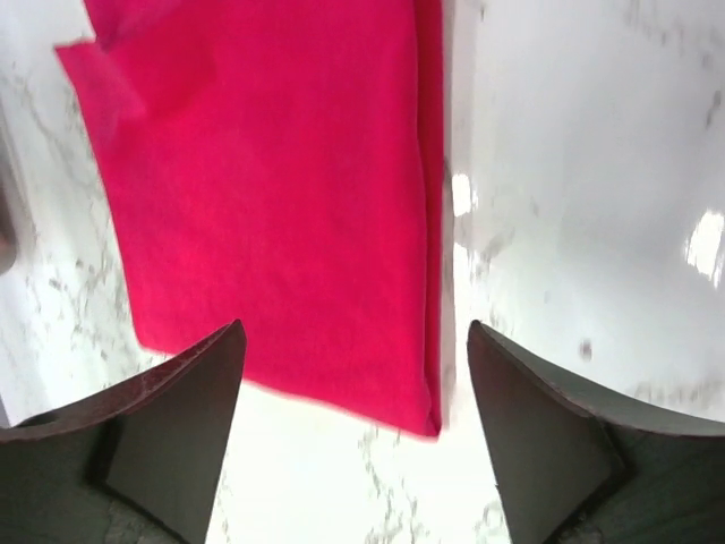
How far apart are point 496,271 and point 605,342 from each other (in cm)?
5.1

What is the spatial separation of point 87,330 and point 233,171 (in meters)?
0.290

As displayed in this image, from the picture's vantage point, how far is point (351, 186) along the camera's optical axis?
20.3 cm

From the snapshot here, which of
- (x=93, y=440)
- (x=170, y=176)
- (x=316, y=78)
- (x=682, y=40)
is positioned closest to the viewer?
(x=93, y=440)

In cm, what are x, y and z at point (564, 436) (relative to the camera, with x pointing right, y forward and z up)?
(3.7, 7.9, -2.9)

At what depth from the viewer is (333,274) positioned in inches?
8.85

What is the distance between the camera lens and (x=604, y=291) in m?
0.172

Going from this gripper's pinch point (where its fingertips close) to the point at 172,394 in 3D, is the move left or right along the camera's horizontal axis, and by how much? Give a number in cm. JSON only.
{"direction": "left", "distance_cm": 3.7}

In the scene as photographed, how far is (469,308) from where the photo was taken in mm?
205

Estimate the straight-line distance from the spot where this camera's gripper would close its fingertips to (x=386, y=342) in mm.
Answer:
68

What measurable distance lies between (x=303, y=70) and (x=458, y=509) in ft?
0.786

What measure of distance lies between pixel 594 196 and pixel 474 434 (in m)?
0.128

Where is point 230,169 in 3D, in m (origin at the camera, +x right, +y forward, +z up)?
(-0.072, 0.246, 0.058)

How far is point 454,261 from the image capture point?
0.662ft

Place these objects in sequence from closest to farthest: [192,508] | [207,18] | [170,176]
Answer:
[192,508]
[207,18]
[170,176]

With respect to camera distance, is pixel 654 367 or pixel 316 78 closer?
pixel 654 367

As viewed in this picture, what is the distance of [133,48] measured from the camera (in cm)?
25.8

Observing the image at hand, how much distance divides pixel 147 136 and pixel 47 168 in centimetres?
17.5

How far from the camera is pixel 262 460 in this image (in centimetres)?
33.0

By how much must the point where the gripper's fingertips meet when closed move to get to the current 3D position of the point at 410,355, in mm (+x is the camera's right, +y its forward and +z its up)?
(25, 57, -17)

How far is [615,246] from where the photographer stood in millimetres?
165

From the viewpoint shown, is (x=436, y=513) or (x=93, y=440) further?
(x=436, y=513)

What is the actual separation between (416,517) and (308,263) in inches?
6.45

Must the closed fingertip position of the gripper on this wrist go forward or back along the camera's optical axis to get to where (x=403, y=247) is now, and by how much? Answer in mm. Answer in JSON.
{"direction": "forward", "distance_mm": 48}

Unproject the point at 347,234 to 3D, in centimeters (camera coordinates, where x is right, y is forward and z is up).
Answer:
(-0.6, 21.3, 1.9)

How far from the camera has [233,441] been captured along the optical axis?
1.123ft

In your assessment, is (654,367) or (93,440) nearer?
(93,440)
